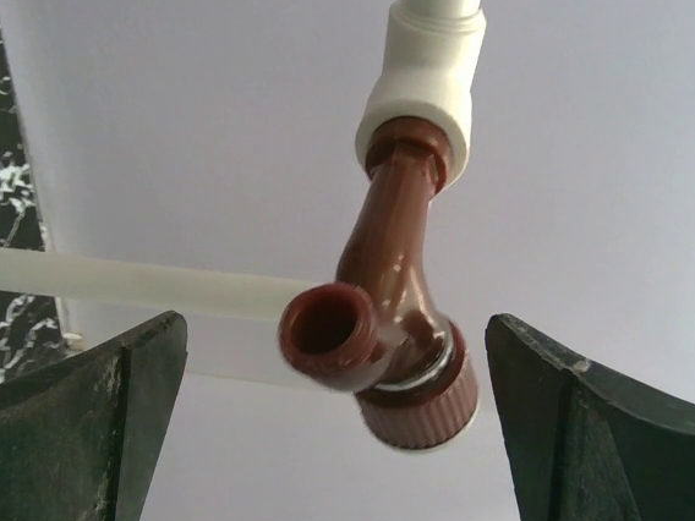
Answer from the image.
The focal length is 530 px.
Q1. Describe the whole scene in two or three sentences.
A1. A glossy reddish-brown plastic faucet with a ridged knob is attached to a white pipe fitting in front of a plain pale surface. Another pale pipe runs in from the left, and there is a dark surface with white veins at the left edge. Two dark gripper fingers reach in from the lower corners.

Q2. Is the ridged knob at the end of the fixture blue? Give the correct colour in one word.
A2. Brown

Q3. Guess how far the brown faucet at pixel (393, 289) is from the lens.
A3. Approximately 5.1 inches.

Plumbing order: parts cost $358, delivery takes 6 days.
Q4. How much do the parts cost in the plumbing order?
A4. $358

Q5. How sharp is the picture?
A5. It is a little soft, but the main shapes are still clear.

